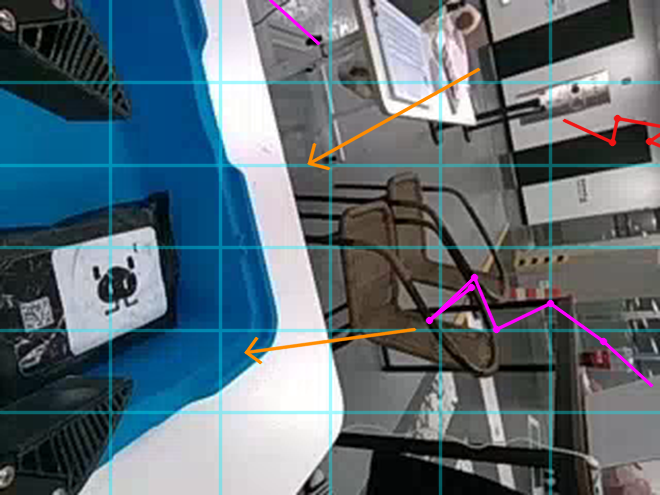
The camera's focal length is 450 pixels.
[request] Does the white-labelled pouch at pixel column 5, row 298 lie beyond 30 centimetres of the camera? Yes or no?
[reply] No.
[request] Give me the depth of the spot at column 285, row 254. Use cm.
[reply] 46.1 centimetres.
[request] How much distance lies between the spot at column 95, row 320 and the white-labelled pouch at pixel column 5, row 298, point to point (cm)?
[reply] 4.8 centimetres.
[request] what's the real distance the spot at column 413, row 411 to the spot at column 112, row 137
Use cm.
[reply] 285.6 centimetres.
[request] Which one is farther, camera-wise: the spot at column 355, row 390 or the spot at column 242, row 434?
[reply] The spot at column 355, row 390.
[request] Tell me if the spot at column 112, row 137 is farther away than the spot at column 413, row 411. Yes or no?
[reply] No.
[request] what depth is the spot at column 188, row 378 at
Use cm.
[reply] 23.4 centimetres.
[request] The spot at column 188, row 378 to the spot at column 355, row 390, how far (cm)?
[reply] 212.1 centimetres.
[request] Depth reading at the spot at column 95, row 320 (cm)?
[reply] 22.3 centimetres.
